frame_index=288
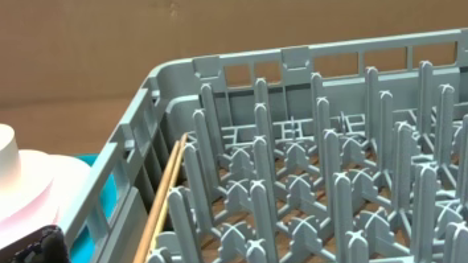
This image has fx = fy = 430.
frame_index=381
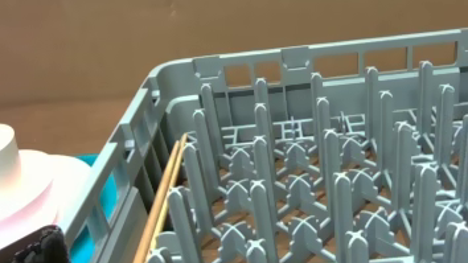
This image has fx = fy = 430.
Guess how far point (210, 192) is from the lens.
Somewhere near 39.5 cm.

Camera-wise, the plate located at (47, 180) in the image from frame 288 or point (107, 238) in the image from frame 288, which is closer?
Point (107, 238) in the image from frame 288, by the look of it.

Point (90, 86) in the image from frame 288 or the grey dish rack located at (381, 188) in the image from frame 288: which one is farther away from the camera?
Point (90, 86) in the image from frame 288 is the farther one.

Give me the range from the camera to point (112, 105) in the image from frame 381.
Around 64.4 cm.

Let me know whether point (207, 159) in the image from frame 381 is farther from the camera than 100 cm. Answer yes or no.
No

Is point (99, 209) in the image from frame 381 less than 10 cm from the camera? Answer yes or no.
No

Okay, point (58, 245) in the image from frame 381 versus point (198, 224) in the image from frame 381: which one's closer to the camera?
Point (58, 245) in the image from frame 381 is closer to the camera.

